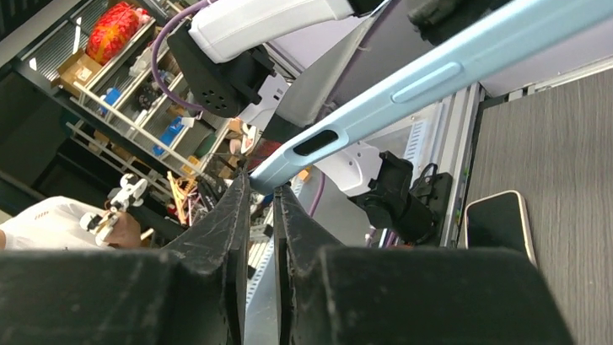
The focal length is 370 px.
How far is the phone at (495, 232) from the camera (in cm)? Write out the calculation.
Real size ≈ 7.6 cm
Opposite edges: (465, 238), (528, 226)
Size in the image = √((528 - 465)² + (238 - 226)²) = 64 px
Distance from the camera = focal length · real size / size in the image = 370 · 7.6 / 64 = 43.9 cm
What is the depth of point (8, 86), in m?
3.914
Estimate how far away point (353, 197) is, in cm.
51.0
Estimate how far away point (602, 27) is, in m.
0.528
